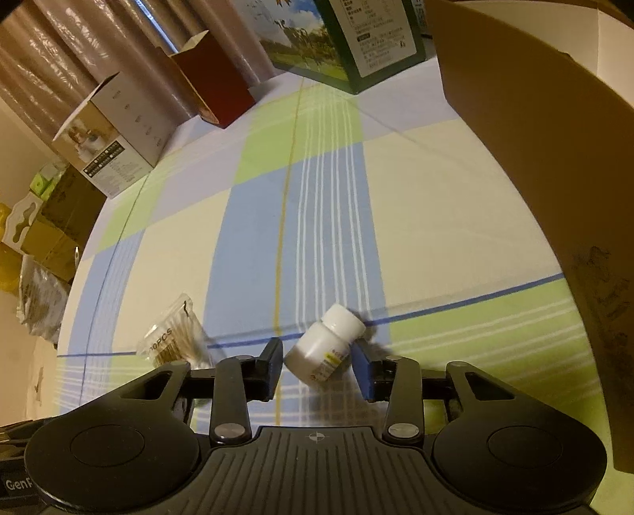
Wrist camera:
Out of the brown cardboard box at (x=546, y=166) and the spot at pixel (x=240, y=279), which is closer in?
the brown cardboard box at (x=546, y=166)

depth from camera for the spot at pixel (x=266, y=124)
34.7 cm

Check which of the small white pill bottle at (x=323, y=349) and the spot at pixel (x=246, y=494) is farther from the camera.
the small white pill bottle at (x=323, y=349)

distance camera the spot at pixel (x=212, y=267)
25.7 cm

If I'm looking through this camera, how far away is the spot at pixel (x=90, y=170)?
40.0 cm

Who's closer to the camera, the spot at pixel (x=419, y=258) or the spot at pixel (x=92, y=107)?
the spot at pixel (x=419, y=258)

